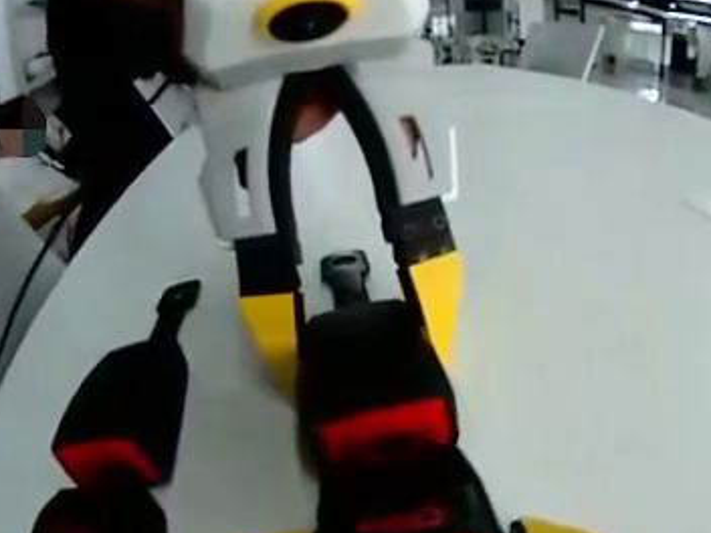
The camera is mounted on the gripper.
Question: For this image, determine the depth of point [631, 166]. Tell me briefly.
Answer: Somewhere near 40.0 centimeters.

Question: For this image, determine the depth of point [200, 489]. Tell me briefly.
Answer: Somewhere near 13.9 centimeters.

Question: For this image, determine the depth of point [560, 53]. Tell me briefly.
Answer: Somewhere near 123.9 centimeters.

Question: For this image, determine the depth of point [615, 386]. Tell me briefly.
Answer: Somewhere near 15.2 centimeters.

